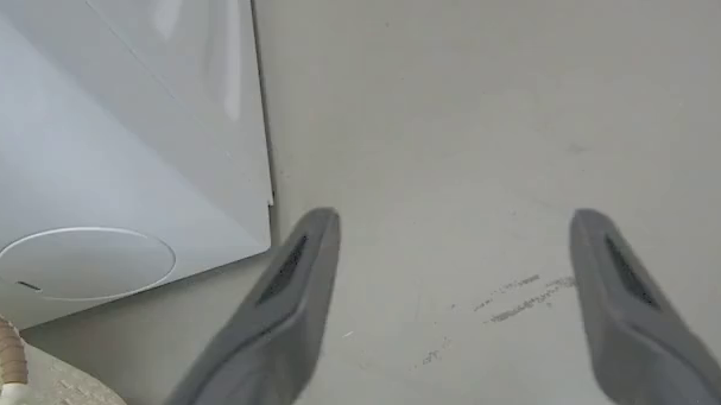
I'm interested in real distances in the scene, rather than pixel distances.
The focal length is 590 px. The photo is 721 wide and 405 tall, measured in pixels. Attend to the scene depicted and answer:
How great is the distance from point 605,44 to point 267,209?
14.13 inches

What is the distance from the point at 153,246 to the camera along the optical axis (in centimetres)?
45.9

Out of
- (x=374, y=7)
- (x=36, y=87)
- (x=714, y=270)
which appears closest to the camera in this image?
(x=36, y=87)

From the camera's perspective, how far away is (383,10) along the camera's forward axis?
0.67m

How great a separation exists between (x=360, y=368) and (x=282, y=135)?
0.27m

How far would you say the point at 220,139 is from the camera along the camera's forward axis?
49.8 centimetres

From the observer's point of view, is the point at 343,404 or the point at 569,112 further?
the point at 569,112

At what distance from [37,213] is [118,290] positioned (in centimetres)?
11.1

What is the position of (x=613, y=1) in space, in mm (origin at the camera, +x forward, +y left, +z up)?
(577, -257, 207)

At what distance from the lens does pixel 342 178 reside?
0.56 meters

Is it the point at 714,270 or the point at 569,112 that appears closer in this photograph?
the point at 714,270

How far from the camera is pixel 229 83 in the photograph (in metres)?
0.57

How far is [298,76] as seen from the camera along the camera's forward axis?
65.6cm

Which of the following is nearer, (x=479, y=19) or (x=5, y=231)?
(x=5, y=231)

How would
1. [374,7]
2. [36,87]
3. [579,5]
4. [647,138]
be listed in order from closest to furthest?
[36,87]
[647,138]
[579,5]
[374,7]

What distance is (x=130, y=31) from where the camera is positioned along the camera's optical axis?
0.41 m

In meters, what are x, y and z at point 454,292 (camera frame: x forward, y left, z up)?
(0.470, -0.077, -0.072)

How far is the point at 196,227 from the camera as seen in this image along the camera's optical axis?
453mm

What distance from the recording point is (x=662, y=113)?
1.625 feet

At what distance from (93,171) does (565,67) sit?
41.4 centimetres

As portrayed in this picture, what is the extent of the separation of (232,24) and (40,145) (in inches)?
13.18

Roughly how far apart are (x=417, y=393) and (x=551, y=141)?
25.3 centimetres

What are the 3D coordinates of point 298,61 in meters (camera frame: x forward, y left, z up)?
(0.670, 0.065, 0.157)
